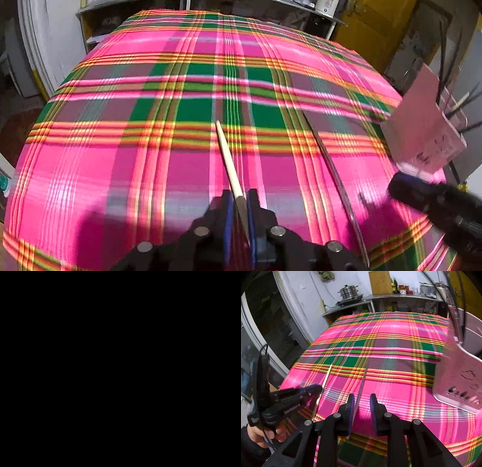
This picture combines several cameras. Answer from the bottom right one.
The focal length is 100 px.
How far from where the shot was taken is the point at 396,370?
0.630 ft

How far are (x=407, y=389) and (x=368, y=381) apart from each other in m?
0.082

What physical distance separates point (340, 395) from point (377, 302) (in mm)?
1400

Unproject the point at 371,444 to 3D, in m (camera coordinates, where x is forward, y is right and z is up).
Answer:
(0.113, 0.015, -0.116)

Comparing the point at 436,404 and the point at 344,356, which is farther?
the point at 344,356

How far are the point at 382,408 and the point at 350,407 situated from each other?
3.2cm

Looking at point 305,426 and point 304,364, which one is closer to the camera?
point 305,426

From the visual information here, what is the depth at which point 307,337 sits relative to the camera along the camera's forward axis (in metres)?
1.180

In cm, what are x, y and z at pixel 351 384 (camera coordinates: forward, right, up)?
(20.1, -2.0, -3.3)

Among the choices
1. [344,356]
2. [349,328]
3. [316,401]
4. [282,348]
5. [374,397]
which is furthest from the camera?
[282,348]

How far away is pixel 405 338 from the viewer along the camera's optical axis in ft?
0.810

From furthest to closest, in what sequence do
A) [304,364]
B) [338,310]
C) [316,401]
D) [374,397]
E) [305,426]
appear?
[338,310] → [304,364] → [316,401] → [374,397] → [305,426]

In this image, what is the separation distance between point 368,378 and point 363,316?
41.8 cm

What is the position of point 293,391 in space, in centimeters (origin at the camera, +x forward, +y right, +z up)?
(17.6, -15.8, -5.0)

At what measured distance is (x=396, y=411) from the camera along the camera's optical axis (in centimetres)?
13.8

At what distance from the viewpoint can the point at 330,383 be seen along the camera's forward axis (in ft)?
0.726

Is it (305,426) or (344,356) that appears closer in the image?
(305,426)

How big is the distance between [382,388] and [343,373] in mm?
103

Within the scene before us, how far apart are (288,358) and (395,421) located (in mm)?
3043

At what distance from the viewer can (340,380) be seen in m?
0.218

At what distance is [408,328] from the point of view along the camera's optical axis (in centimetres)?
28.2

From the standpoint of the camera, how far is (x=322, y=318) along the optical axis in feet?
3.900

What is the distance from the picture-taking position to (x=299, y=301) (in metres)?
0.779
